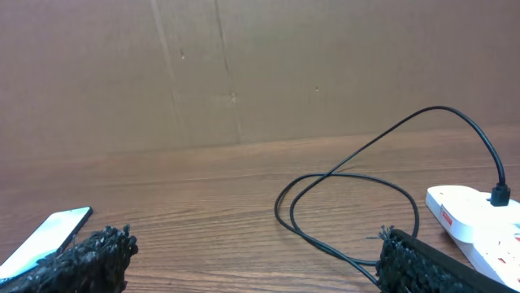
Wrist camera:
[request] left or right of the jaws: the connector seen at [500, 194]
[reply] right
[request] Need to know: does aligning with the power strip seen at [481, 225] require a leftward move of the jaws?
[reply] No.
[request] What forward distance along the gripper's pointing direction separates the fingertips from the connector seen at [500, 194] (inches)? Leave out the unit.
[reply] 5.8
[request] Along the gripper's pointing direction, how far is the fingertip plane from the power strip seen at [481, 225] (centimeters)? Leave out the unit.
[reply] 13.1
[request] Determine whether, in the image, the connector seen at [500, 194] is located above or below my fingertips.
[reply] Above.
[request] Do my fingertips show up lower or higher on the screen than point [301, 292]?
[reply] Higher.
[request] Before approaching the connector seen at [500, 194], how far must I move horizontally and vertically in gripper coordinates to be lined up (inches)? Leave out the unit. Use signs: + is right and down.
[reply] 9.5, 3.2
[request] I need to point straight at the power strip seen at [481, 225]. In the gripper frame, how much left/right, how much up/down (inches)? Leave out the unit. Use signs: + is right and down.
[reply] 8.6, 4.2
